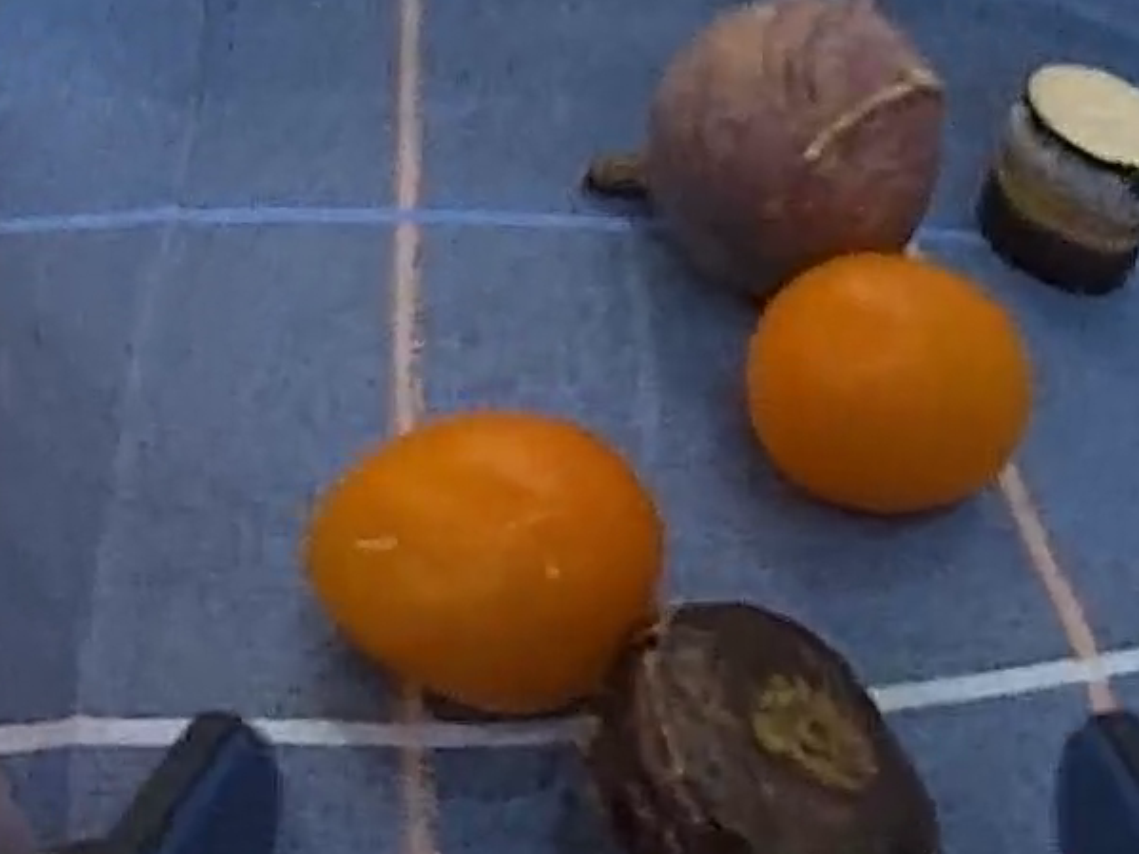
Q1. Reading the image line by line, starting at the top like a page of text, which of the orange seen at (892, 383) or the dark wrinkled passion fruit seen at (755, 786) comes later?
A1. the dark wrinkled passion fruit

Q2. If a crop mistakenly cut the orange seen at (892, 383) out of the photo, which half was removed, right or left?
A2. right

